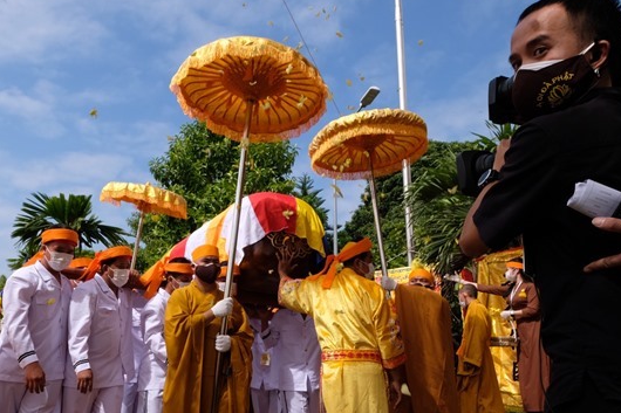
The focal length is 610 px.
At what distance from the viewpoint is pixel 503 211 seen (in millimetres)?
1719

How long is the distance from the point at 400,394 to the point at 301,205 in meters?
3.95

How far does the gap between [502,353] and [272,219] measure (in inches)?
223

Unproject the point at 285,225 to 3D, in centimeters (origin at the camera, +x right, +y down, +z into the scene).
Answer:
(-33, 25, 787)

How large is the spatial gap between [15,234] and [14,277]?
37.2ft

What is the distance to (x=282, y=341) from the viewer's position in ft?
26.8

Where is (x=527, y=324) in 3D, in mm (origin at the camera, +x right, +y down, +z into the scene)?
(2558, 1401, 7243)

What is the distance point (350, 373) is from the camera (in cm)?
492

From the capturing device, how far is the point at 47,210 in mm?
15898

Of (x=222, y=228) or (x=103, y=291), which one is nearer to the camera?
(x=103, y=291)

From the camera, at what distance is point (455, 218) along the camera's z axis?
33.9ft

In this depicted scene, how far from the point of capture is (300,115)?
578cm

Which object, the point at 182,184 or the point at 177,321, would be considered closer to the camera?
the point at 177,321

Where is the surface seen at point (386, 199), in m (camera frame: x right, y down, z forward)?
(3.53, -0.30, 28.86)

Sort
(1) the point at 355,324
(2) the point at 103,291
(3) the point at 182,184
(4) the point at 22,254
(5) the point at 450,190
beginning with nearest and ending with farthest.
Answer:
(1) the point at 355,324 → (2) the point at 103,291 → (5) the point at 450,190 → (4) the point at 22,254 → (3) the point at 182,184

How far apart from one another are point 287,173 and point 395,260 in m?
6.29

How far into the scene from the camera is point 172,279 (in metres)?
7.90

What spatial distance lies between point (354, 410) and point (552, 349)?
11.2 feet

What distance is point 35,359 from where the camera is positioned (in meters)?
4.98

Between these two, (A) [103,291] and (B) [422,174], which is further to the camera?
(B) [422,174]

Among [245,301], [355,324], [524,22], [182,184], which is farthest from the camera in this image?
[182,184]

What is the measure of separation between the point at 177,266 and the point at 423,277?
134 inches

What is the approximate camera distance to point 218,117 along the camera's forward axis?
18.8ft
